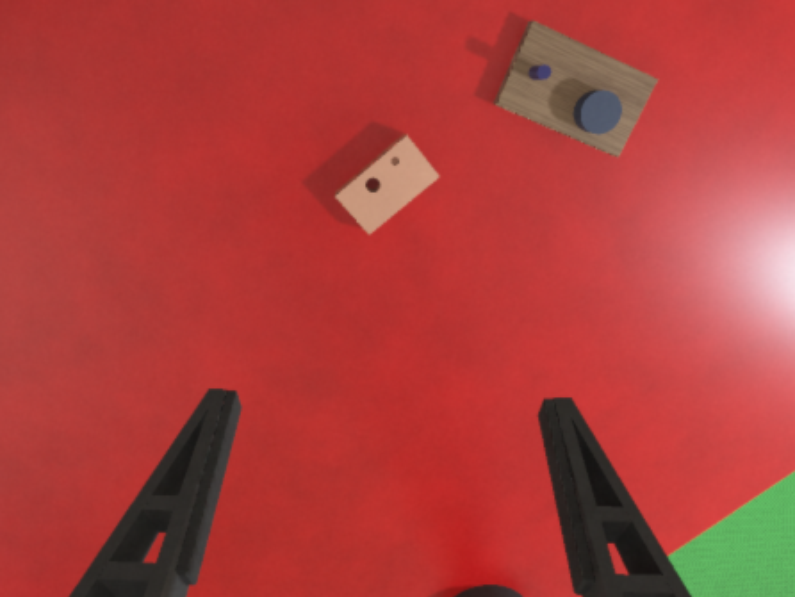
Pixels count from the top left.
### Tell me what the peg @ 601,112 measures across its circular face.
1.1 in

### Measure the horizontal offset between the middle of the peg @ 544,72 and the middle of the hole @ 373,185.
5.0 in

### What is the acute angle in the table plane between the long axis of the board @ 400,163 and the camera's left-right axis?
39°

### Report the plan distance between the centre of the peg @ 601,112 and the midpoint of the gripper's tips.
6.5 in

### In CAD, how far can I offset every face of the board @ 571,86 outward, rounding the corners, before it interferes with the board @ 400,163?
2.3 in

